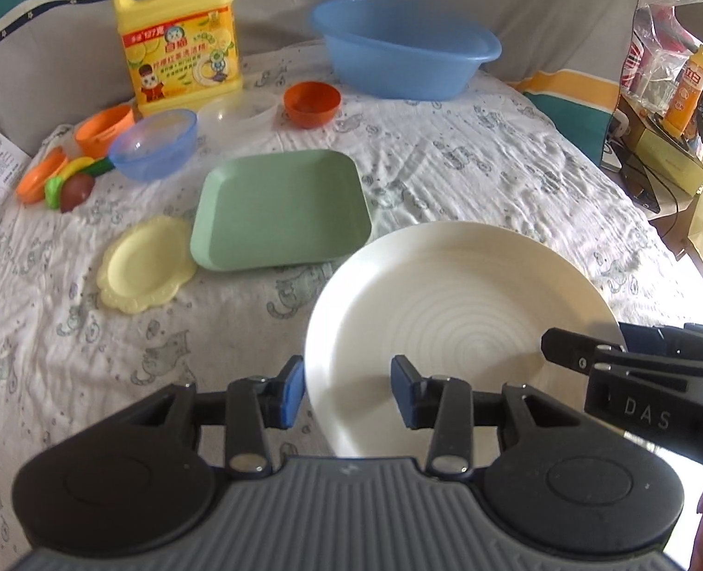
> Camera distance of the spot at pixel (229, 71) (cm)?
around 35.8 centimeters
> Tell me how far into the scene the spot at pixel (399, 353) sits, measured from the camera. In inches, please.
around 6.9 inches
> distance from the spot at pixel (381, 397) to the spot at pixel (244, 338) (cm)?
around 10.5 centimeters
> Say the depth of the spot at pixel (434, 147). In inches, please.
around 13.8 inches
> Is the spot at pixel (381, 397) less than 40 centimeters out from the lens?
yes
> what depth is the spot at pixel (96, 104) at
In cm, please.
around 42.3 centimeters
